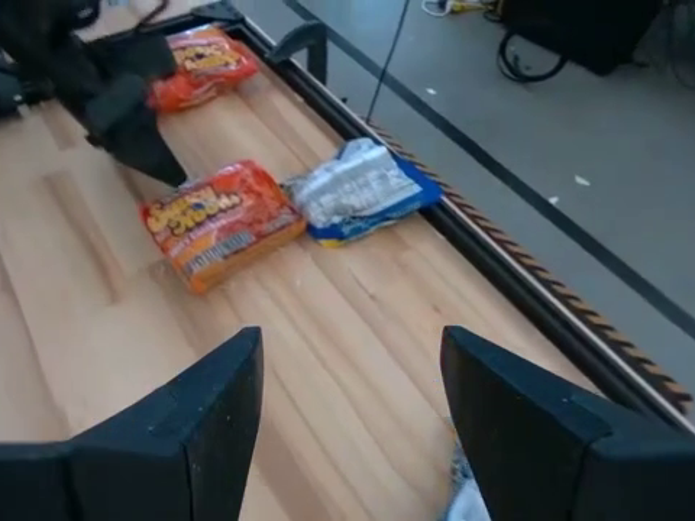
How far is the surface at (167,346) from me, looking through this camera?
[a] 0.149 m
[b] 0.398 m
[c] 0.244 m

[b] 0.398 m

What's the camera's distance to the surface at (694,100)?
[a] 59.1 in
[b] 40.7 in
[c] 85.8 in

[c] 85.8 in

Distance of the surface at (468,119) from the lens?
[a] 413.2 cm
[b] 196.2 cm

[b] 196.2 cm

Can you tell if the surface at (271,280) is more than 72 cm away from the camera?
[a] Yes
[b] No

[b] No

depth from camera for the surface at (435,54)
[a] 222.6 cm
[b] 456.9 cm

[a] 222.6 cm

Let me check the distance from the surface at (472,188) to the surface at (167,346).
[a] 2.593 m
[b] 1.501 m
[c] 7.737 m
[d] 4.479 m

[b] 1.501 m

